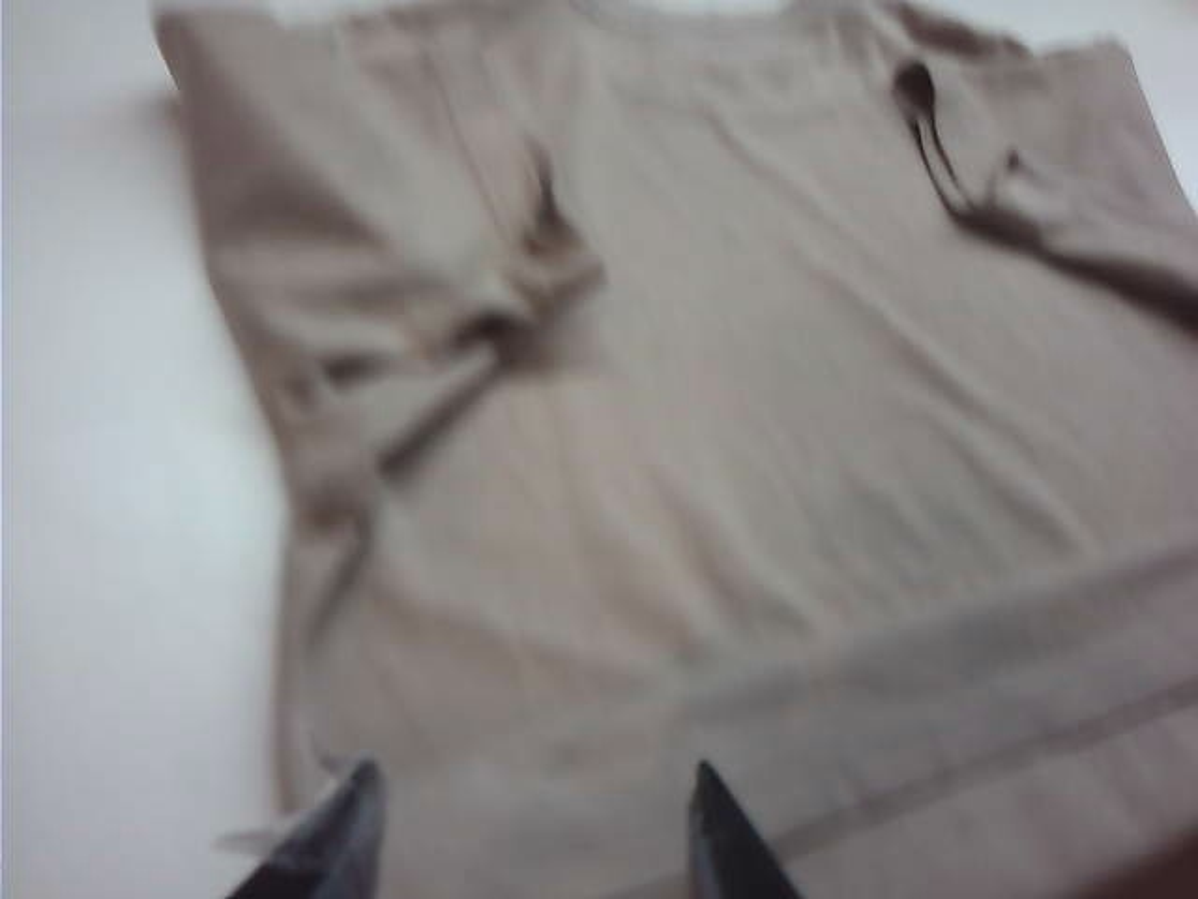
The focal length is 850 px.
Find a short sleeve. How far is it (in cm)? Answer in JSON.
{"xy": [384, 225], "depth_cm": 30.3}
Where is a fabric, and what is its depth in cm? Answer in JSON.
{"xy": [725, 373], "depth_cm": 34.5}
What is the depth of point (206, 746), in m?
0.238
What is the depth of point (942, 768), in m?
0.292
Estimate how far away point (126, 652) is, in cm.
24.3
